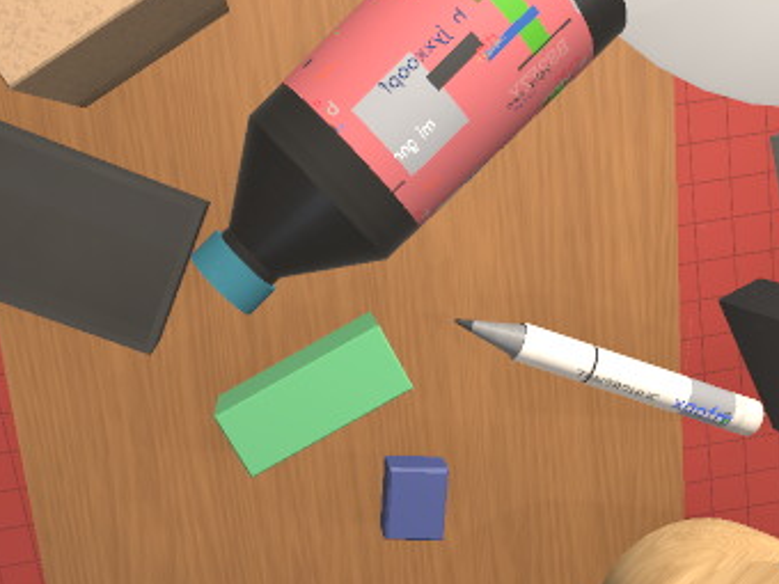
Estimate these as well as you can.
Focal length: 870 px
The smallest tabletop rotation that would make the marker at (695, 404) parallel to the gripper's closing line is 17 degrees.
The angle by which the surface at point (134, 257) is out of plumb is 90 degrees.
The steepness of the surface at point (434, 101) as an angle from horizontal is 6 degrees.
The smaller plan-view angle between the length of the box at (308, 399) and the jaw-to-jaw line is 31 degrees.
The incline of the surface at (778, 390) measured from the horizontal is 90 degrees.
